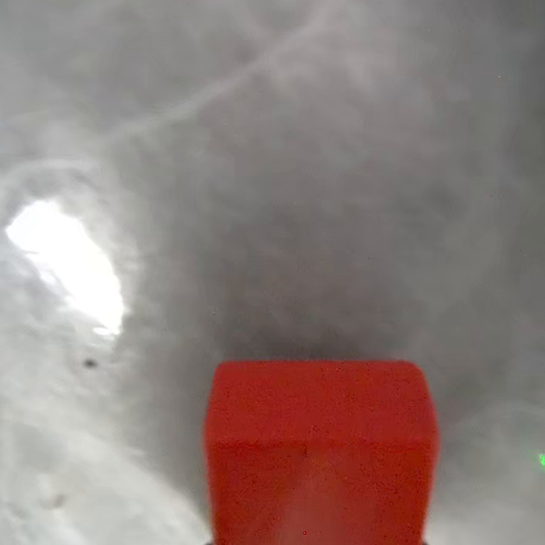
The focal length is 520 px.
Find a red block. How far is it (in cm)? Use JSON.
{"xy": [323, 435], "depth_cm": 6.6}
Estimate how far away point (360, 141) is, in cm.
7.7
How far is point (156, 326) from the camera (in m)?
0.085
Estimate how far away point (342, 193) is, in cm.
7.9
